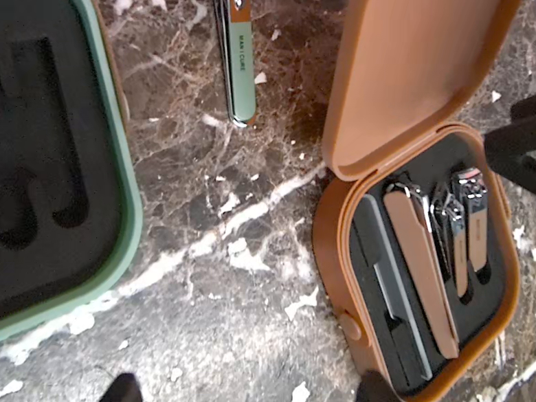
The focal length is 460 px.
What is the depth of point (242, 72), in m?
0.187
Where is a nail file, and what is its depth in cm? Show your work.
Position in the image: (405, 199)
Edges: (401, 182), (438, 349)
Apparent span = √((438 - 401)² + (349 - 182)²) = 171 px
Physical span ≈ 8.0 cm
Distance from the camera = focal length · physical span / apparent span = 460 · 8.0 / 171 = 21.5 cm
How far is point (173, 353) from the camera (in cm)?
17.6
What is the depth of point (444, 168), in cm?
22.9
